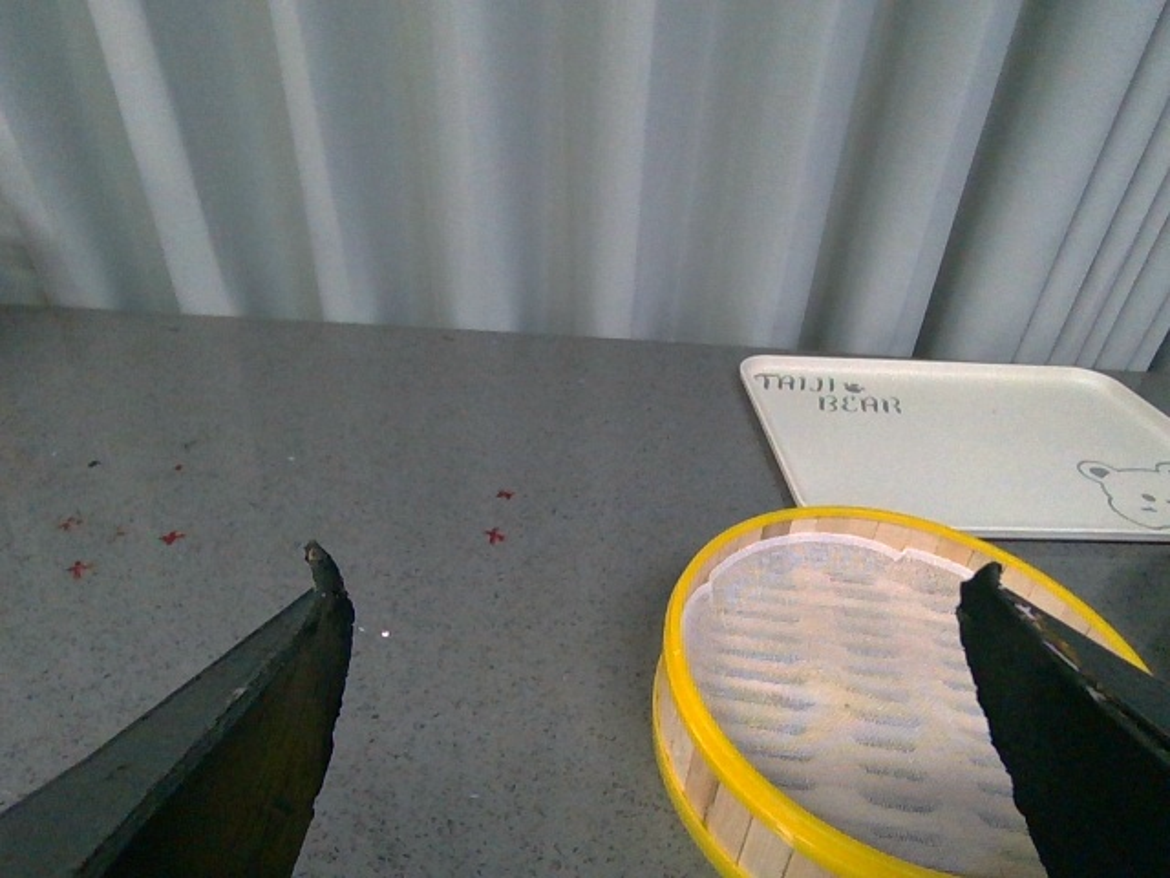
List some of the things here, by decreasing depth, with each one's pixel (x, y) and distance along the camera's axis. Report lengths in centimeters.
gray curtain: [986, 180]; 68.7 cm
white rectangular tray: [975, 449]; 61.8 cm
yellow rimmed round basket: [816, 712]; 35.0 cm

